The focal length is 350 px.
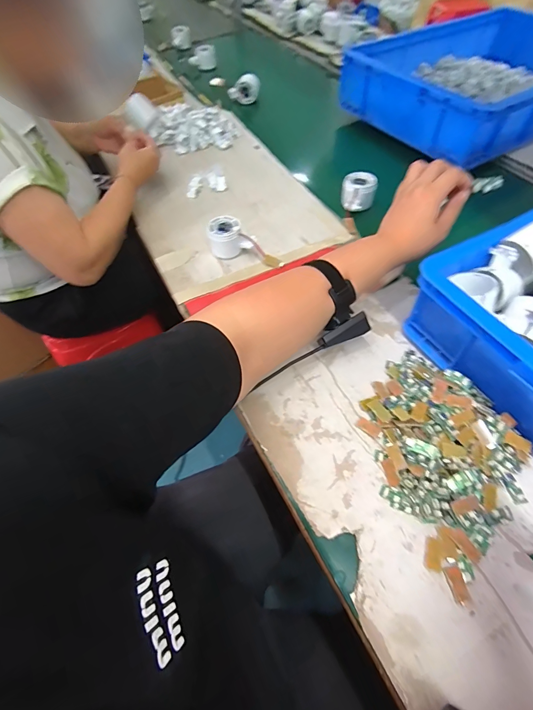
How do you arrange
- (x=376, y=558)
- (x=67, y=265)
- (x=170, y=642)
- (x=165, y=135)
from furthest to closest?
(x=165, y=135), (x=67, y=265), (x=376, y=558), (x=170, y=642)

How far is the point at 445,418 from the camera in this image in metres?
0.424

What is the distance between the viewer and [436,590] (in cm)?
34.3

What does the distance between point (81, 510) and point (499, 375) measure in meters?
0.461

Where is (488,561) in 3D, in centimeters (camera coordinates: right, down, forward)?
(22.7, 21.1, 35.9)

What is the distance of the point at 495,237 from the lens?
0.442m

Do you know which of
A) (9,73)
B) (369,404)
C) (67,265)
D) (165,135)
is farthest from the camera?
(165,135)

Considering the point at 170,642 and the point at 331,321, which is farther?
the point at 331,321

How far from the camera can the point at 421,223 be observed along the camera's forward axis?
1.509ft

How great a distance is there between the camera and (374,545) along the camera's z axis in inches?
14.44

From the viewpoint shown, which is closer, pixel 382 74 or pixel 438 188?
pixel 438 188

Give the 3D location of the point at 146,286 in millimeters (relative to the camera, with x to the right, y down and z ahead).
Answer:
(-263, -151, 770)

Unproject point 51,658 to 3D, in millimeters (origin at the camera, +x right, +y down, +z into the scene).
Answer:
(-106, 151, 174)

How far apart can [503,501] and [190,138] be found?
0.925 metres

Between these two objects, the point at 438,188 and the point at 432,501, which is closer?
the point at 432,501

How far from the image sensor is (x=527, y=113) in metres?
0.701

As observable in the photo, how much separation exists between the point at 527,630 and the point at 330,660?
34.9 cm

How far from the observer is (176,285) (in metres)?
0.606

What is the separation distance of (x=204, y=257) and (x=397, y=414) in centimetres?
42.1

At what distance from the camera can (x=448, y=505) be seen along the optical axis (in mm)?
376

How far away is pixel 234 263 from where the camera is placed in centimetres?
62.9

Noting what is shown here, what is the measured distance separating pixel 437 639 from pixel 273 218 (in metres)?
0.666

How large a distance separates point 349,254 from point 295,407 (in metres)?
0.215
